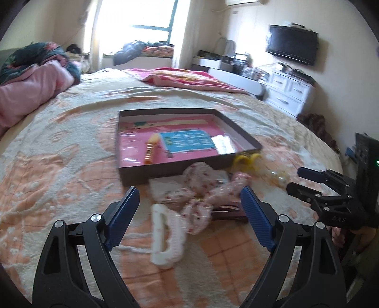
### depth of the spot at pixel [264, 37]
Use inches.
60.0 inches.

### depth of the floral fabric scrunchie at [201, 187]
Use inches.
7.2 inches.

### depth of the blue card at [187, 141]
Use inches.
13.2 inches.

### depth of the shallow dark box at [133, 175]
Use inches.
7.9 inches.

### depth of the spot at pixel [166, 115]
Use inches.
16.2 inches.

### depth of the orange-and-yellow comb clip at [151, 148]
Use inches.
10.6 inches.

